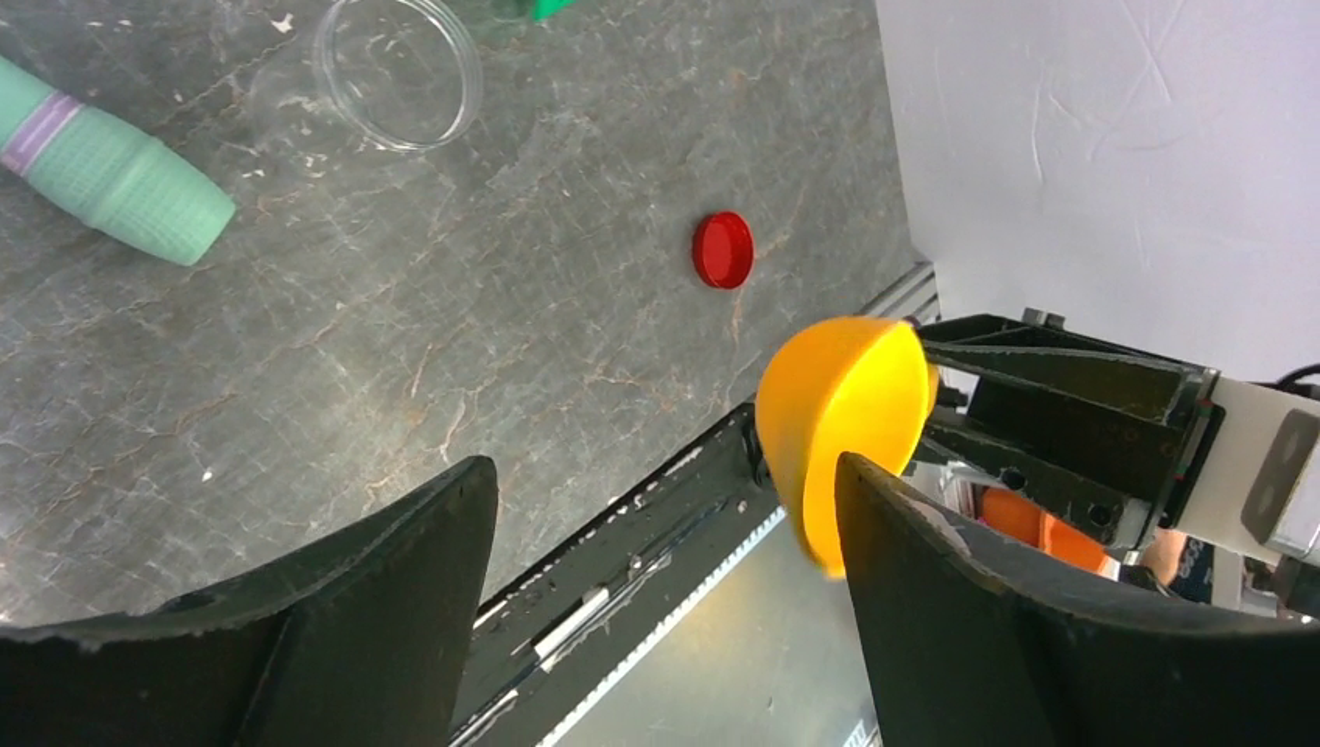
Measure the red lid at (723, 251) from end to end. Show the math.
Physical size ≈ 6.3 cm
Edge pixels: (723, 212), (723, 288)
Apparent size = 288 − 212 = 76 px
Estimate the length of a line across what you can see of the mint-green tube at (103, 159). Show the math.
Physical size ≈ 4.0 cm
Edge pixels: (74, 214), (123, 123)
Apparent size = √((123 − 74)² + (214 − 123)²) = 103 px
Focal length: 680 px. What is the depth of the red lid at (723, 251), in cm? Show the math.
Distance from the camera = focal length × physical size ÷ apparent size = 680 × 6.3 ÷ 76 = 56.4 cm
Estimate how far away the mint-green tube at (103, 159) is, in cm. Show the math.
Distance from the camera = focal length × physical size ÷ apparent size = 680 × 4.0 ÷ 103 = 26.4 cm
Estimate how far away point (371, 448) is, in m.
0.383
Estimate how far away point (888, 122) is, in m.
0.750
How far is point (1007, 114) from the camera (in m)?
0.709
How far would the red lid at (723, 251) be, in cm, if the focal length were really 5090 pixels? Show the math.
Distance from the camera = focal length × physical size ÷ apparent size = 5090 × 6.3 ÷ 76 = 421.9 cm
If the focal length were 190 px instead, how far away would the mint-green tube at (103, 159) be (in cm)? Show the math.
Distance from the camera = focal length × physical size ÷ apparent size = 190 × 4.0 ÷ 103 = 7.4 cm
